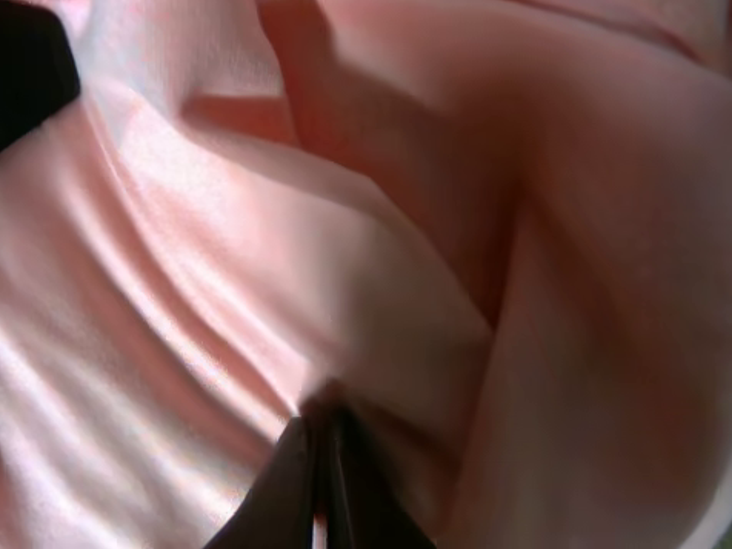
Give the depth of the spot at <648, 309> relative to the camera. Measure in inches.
3.8
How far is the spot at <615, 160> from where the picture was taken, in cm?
9.1
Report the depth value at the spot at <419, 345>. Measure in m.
0.103
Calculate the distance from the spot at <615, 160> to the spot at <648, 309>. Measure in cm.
2.8
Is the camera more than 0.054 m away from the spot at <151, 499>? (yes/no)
Yes.
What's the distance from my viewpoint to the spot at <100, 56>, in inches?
3.9
